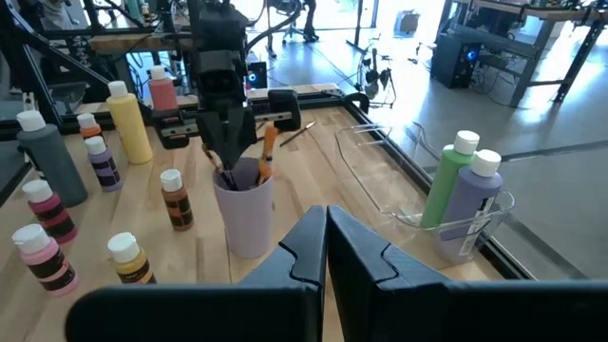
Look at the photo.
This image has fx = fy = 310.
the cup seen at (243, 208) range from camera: 38.0 centimetres
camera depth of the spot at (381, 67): 278.5 centimetres
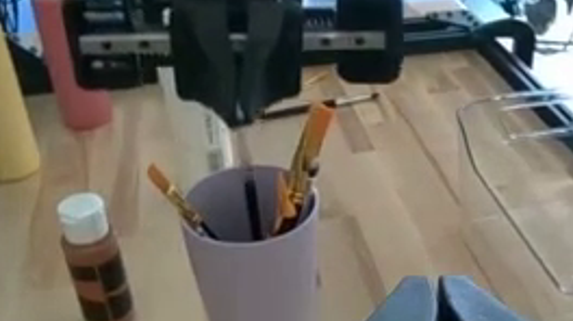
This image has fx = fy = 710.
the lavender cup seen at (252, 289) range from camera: 38.7 centimetres
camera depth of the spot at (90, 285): 47.3 centimetres
